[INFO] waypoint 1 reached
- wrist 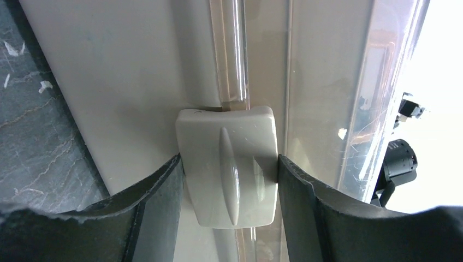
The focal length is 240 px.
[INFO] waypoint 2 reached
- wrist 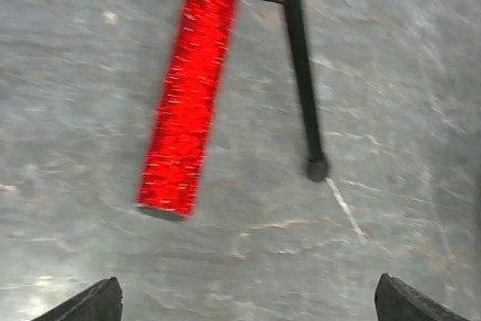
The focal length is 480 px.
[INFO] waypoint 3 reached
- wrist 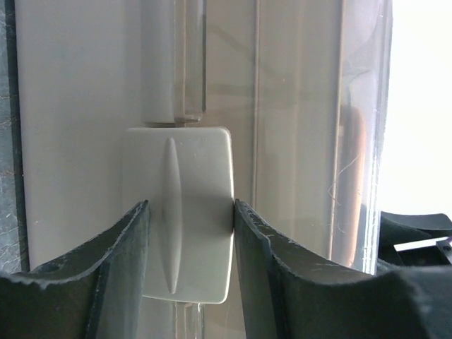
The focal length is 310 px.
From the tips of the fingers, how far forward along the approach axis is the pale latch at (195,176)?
1.0 cm
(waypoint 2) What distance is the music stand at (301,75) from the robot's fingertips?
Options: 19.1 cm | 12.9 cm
19.1 cm
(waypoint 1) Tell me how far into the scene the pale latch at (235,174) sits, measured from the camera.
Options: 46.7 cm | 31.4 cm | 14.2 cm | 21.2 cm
14.2 cm
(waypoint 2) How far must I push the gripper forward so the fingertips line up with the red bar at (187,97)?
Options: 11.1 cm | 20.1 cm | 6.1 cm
20.1 cm
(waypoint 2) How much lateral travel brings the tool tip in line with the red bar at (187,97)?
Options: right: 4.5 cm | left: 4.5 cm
left: 4.5 cm
